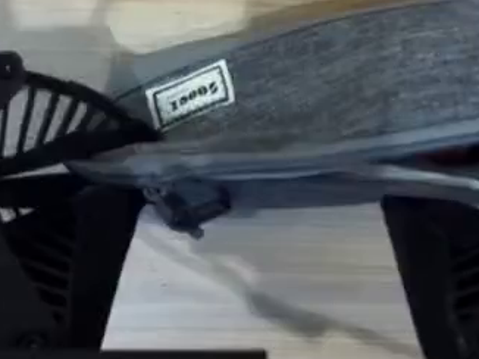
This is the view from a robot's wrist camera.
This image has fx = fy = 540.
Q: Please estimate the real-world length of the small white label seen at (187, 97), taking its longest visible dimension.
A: 3.7 centimetres
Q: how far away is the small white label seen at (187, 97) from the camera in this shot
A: 22.3 centimetres
